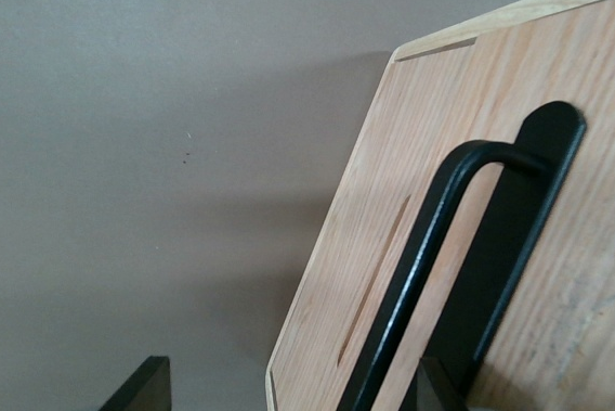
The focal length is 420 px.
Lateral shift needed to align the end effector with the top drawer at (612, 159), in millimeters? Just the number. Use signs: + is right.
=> 97
